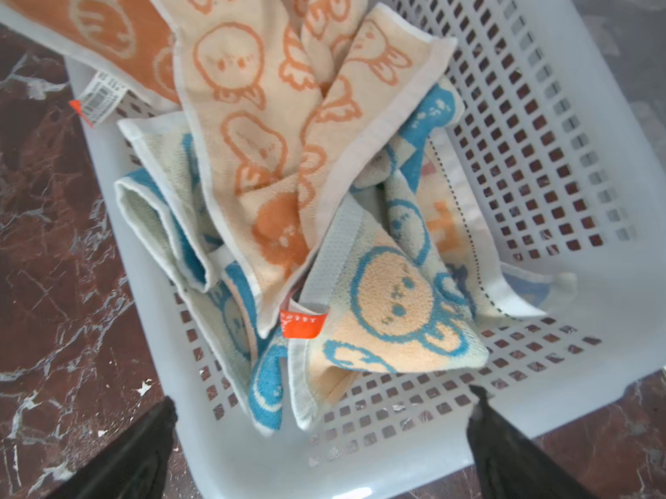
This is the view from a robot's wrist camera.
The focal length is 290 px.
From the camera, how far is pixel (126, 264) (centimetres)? Around 15.1 centimetres.
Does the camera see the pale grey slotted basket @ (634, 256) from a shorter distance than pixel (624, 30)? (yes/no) yes
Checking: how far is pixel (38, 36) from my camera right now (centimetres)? Maybe 14.4 centimetres.
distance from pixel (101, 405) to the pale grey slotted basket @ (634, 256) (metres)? The distance is about 0.390 metres.
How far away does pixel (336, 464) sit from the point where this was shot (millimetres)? 147 millimetres or so.
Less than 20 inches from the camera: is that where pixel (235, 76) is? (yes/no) yes
